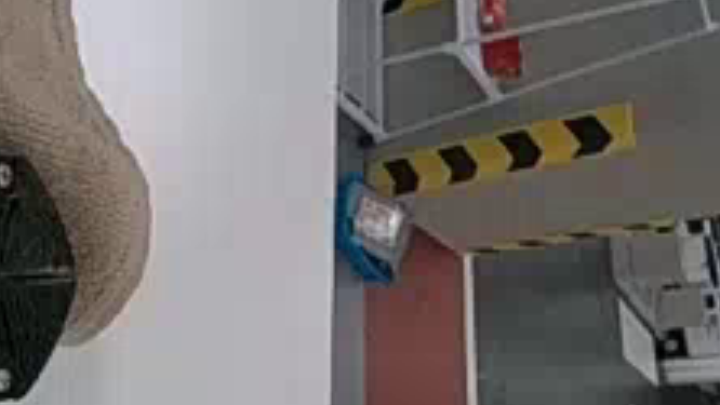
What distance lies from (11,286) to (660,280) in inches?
267.10

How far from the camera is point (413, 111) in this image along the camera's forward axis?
2258 mm

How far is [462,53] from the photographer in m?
1.854

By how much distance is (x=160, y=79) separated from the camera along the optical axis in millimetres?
316

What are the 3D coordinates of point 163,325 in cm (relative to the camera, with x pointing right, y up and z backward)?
(-8.2, -5.2, -28.6)

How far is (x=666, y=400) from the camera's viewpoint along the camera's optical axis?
7.687 meters

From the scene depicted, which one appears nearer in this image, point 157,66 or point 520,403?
point 157,66

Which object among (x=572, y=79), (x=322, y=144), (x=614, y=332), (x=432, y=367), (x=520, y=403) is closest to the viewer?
(x=322, y=144)

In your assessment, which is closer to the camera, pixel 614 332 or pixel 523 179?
pixel 523 179

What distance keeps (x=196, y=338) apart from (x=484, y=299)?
10.081 ft

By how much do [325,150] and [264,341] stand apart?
13.4 cm

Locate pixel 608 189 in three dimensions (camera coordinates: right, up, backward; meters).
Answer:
(0.764, 0.035, -2.257)

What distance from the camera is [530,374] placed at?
144.68 inches

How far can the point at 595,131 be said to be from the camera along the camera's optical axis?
198.8 cm

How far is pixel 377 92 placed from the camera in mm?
2302

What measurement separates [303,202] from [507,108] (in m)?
1.774

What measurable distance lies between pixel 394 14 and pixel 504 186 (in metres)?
0.704

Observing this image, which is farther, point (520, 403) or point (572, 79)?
point (520, 403)

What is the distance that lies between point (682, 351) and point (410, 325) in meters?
6.674

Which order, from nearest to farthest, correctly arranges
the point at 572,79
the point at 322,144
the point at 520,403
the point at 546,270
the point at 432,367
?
1. the point at 322,144
2. the point at 572,79
3. the point at 432,367
4. the point at 520,403
5. the point at 546,270

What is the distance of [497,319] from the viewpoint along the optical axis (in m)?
3.384

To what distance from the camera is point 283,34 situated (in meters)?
0.414

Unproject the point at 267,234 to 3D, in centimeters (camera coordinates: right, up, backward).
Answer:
(-4.8, -1.7, -36.3)
